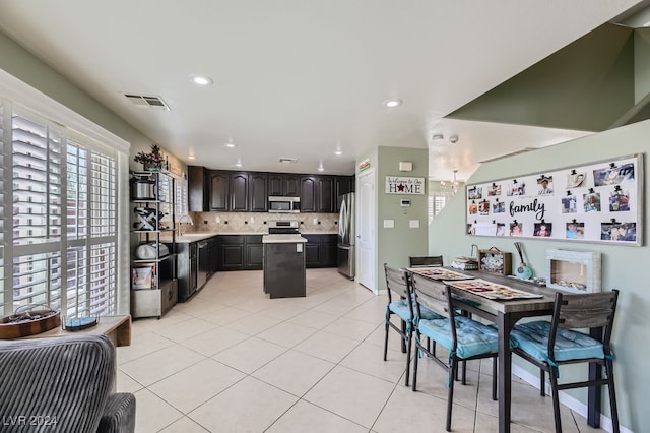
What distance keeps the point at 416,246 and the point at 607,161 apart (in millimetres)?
3035

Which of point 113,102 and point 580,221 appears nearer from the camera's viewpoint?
point 580,221

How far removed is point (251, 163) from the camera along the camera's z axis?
19.3 feet

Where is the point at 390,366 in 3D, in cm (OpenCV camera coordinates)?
(56, 129, 234)

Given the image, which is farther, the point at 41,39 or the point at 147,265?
the point at 147,265

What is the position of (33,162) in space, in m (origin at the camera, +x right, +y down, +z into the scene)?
(-2.06, -0.38, 1.92)

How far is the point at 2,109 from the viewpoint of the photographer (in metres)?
1.69

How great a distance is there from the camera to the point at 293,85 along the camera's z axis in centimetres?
243

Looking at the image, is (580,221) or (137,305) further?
(137,305)

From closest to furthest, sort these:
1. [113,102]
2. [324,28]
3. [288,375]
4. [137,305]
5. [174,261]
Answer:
[324,28]
[288,375]
[113,102]
[137,305]
[174,261]

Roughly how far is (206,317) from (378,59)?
136 inches

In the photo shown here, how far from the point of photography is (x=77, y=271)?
2379 millimetres

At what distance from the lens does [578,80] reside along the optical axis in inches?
139

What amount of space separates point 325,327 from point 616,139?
293 centimetres

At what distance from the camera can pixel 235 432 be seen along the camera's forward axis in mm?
1610

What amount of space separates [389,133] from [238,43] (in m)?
2.47

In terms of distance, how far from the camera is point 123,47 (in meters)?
1.88

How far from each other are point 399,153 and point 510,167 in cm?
228

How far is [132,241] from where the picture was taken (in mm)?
3426

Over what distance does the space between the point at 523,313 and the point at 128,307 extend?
3871 mm

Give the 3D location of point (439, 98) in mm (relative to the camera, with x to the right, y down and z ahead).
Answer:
(1104, -1144, 2635)

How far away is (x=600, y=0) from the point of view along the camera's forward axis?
1443 mm

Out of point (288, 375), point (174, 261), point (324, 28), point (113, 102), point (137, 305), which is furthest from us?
point (174, 261)
